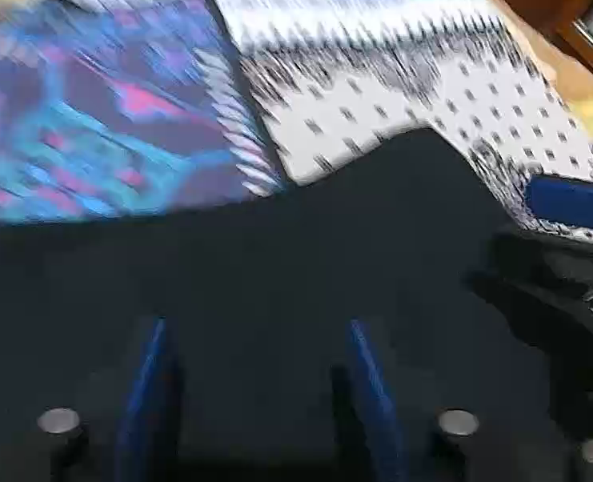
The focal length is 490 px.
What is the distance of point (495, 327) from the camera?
0.548 ft

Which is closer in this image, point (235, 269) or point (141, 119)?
point (235, 269)

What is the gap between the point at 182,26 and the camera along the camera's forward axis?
0.272 metres

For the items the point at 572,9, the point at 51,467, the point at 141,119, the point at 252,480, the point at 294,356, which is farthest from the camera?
the point at 572,9

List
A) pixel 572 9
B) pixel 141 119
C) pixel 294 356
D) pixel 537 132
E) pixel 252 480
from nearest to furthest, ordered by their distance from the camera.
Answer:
pixel 252 480, pixel 294 356, pixel 141 119, pixel 537 132, pixel 572 9

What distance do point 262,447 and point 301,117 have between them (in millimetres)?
180

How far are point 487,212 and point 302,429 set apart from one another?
5.23 inches

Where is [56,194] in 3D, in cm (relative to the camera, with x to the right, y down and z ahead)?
(-11.0, -2.0, 20.6)

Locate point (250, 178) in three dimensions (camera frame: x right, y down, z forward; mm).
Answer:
(-22, -30, 235)

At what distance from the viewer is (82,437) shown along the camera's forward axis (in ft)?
0.235

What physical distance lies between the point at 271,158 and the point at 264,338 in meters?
0.113

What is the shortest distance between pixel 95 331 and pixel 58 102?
143 millimetres

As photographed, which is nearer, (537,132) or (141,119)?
(141,119)

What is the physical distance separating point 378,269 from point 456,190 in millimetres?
65

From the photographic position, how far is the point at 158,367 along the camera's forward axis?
0.332ft

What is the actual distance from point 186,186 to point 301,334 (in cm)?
9.9

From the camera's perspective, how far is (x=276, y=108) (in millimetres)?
262

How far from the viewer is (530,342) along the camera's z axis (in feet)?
0.520

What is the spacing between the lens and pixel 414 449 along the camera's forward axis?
75 millimetres

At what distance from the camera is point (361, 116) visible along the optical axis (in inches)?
10.83

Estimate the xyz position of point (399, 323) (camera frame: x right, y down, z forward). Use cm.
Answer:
(3.7, 3.0, 17.1)

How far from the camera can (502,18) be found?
13.87 inches

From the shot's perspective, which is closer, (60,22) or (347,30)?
(60,22)
